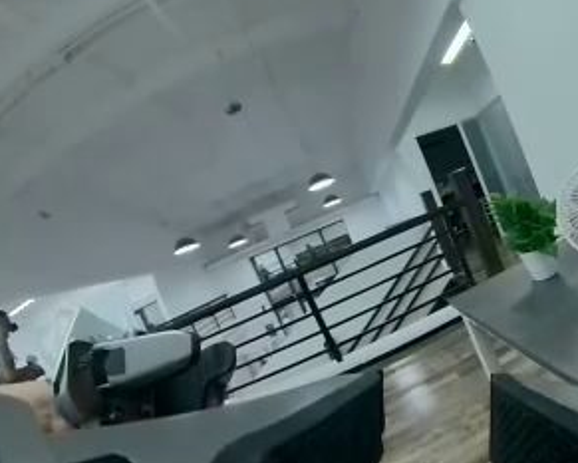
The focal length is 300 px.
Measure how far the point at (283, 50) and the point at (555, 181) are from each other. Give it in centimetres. I get 352.3 centimetres.
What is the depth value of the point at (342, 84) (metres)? Close to 4.605 metres.
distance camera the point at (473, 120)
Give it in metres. I'd estimate 4.108 metres.
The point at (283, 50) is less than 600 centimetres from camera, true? yes
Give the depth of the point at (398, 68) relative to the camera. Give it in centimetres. The depth is 251.1 centimetres.
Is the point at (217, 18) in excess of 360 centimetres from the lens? no
